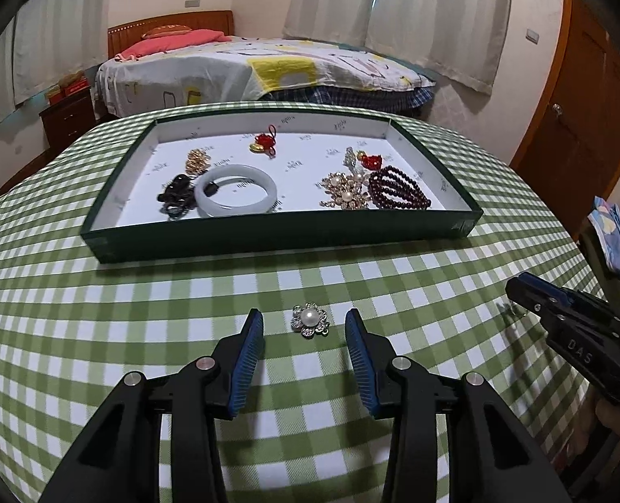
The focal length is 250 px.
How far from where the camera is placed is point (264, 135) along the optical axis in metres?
0.268

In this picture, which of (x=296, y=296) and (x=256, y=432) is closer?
(x=256, y=432)

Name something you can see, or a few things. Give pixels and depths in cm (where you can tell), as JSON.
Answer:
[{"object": "small red knotted charm", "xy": [266, 141], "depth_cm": 26.2}, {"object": "pale jade-like bangle", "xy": [234, 190]}, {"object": "dark red beaded bracelet", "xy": [397, 188]}, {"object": "green-and-white checked tablecloth", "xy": [141, 300], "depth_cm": 13.4}]

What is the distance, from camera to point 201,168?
0.742ft

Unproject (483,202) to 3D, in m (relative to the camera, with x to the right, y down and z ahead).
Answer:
(0.237, -0.067, 0.279)

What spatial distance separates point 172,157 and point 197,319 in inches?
8.21

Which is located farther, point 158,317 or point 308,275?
point 308,275

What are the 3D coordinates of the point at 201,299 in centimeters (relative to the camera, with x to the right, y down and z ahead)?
(-6.7, 3.0, 14.3)

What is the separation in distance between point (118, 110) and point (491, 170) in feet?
5.935

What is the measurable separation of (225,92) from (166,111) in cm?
15.1

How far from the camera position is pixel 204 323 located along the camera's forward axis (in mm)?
134

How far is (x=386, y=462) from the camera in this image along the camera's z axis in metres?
0.092

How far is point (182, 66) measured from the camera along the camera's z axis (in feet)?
1.727

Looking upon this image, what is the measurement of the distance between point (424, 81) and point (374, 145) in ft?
4.619

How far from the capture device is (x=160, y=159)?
240 millimetres

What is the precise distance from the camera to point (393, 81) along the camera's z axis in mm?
942

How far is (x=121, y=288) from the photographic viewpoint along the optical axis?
13.6cm

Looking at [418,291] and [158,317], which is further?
[418,291]
